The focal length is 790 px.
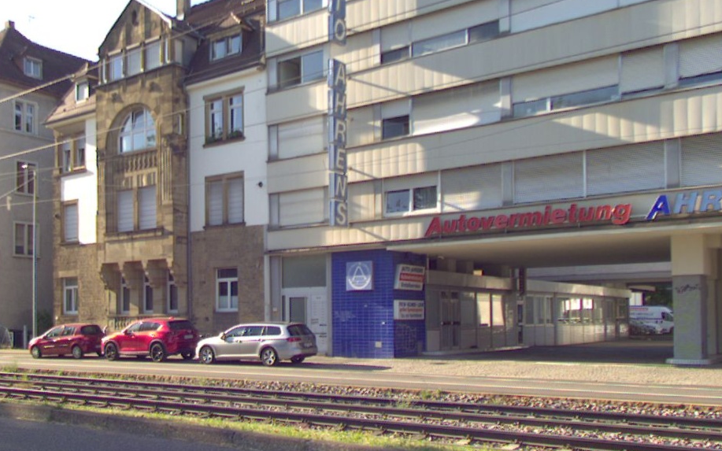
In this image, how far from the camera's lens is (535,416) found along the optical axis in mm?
12126

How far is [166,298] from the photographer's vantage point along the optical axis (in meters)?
34.9

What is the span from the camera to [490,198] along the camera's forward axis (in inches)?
1097

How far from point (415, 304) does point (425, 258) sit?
1987 mm

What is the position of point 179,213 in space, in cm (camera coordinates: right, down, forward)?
(-803, -57, 3413)

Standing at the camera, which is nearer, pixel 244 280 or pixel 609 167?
pixel 609 167

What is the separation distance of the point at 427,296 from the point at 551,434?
2101 cm

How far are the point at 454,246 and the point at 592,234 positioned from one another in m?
4.78

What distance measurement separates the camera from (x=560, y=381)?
824 inches

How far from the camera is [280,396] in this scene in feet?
52.9

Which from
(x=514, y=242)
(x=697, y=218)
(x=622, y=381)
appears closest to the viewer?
(x=622, y=381)

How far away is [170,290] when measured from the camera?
115ft

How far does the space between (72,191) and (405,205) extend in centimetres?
1804

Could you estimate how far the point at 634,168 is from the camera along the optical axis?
1014 inches

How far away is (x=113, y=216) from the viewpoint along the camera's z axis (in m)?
35.9

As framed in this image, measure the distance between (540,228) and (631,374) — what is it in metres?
5.84

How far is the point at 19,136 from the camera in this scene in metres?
45.0

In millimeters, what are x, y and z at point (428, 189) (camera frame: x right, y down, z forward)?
(2290, -1231, 29422)

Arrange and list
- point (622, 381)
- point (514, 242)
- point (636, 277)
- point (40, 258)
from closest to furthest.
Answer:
1. point (622, 381)
2. point (514, 242)
3. point (40, 258)
4. point (636, 277)

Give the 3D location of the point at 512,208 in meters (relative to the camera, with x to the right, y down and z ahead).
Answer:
(4.77, -0.49, 27.18)

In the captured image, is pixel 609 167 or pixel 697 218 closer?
pixel 697 218

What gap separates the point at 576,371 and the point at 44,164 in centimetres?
3518

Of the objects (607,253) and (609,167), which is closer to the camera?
(609,167)
